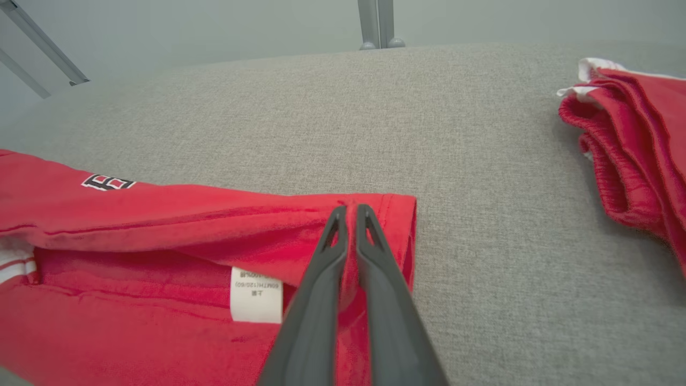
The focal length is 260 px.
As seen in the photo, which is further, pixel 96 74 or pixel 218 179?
pixel 96 74

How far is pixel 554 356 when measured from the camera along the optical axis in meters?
0.117

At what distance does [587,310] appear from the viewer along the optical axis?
12.4cm

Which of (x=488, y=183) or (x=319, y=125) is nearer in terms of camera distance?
(x=488, y=183)

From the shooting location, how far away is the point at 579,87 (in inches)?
6.55

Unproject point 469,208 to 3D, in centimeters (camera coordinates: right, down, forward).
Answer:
(8.0, 1.0, 16.5)

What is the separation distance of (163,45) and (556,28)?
876 mm

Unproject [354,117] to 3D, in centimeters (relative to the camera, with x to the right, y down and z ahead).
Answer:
(1.1, -6.5, 23.3)

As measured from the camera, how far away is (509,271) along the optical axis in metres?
0.140

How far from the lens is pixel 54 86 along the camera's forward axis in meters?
0.765

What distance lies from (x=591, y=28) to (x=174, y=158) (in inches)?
27.59

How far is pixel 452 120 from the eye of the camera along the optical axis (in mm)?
212

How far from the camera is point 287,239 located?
5.62 inches

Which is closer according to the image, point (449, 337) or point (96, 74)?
point (449, 337)

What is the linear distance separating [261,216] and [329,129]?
113 mm

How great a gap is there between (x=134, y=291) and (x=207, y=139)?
0.483ft

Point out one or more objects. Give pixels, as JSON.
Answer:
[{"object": "garment", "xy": [161, 214]}]

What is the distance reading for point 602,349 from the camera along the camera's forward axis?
0.115 m
